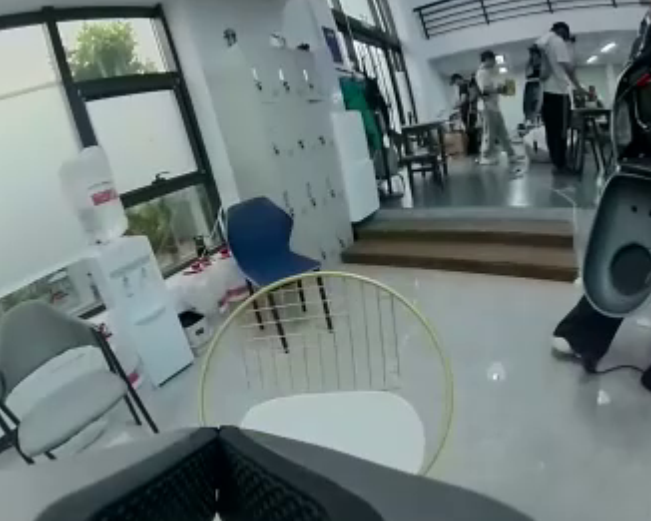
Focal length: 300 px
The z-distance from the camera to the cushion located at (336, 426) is 2.0 feet.
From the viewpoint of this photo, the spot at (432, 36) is 17.7 feet away.
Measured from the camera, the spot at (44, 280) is 4.5 feet away.
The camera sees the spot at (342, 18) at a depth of 12.9 feet.
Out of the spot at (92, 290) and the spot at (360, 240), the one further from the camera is the spot at (360, 240).
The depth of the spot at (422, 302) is 6.3 feet.
